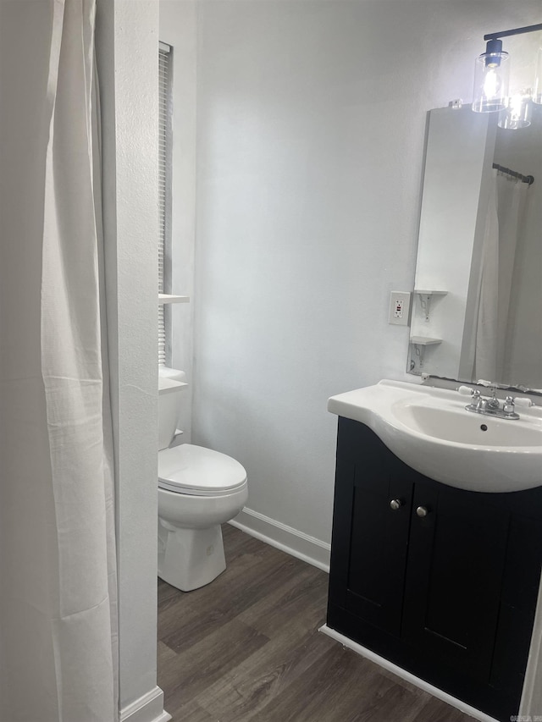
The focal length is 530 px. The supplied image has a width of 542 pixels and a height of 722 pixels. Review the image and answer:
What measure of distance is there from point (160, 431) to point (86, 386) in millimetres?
1191

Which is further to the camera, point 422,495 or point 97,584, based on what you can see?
point 422,495

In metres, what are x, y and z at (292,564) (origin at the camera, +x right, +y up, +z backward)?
(0.10, -0.92, -2.42)

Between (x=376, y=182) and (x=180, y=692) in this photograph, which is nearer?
(x=180, y=692)

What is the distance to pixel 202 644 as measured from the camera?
1.89 m

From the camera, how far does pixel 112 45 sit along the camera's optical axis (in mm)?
1192

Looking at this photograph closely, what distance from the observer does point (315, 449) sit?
2365mm

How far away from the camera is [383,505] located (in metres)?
1.74

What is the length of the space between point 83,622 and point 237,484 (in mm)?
984

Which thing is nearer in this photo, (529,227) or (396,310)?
(529,227)

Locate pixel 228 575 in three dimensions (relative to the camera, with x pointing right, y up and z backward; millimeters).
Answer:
(-185, -932, -2307)

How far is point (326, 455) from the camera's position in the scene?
2.32 m

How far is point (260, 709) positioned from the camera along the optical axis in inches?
64.0

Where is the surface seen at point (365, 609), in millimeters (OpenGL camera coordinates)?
(326, -856, -1836)

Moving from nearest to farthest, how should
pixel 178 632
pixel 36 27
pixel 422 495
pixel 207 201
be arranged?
pixel 36 27 → pixel 422 495 → pixel 178 632 → pixel 207 201

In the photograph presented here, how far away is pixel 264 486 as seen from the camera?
2.60 m

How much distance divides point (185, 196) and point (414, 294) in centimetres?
131

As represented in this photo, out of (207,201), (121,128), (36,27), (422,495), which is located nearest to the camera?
(36,27)

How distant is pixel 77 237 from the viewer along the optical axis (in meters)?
1.14

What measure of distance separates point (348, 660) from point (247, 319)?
4.87 ft

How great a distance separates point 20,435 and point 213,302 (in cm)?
166

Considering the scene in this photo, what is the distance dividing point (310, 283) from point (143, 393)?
1102 mm

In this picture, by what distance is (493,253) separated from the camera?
177 cm
